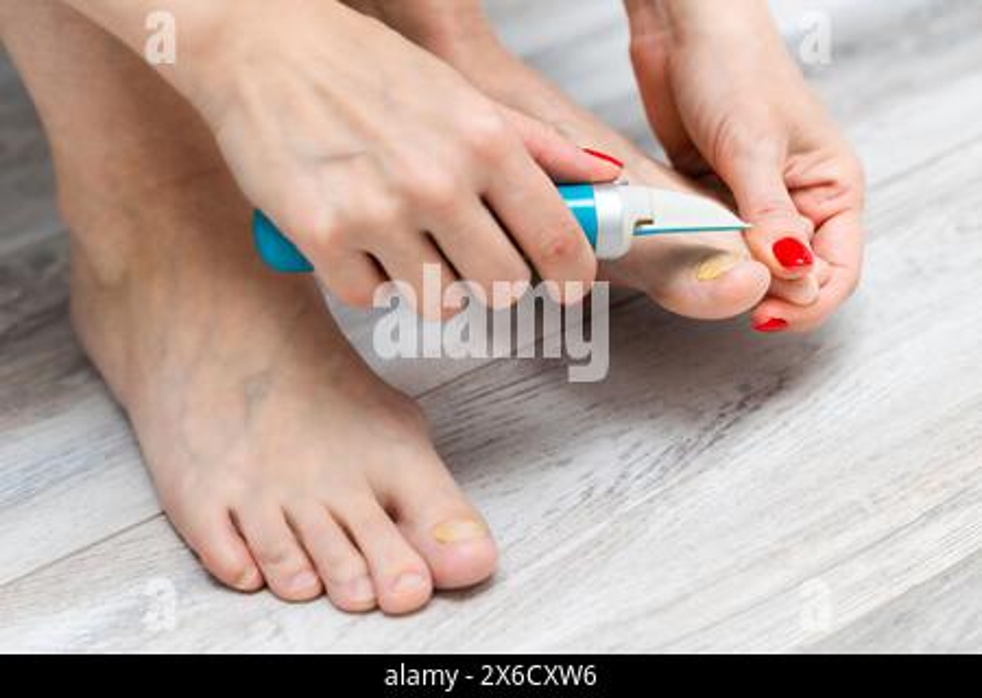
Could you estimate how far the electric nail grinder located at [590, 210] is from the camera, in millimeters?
740 millimeters
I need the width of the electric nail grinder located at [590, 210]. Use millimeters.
27 millimeters
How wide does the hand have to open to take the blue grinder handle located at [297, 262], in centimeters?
2.4 centimeters
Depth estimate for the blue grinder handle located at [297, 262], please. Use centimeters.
74.0 centimeters
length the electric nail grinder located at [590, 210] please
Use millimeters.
159 millimeters
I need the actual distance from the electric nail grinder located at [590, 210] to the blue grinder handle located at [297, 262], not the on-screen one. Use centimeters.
9.8 centimeters
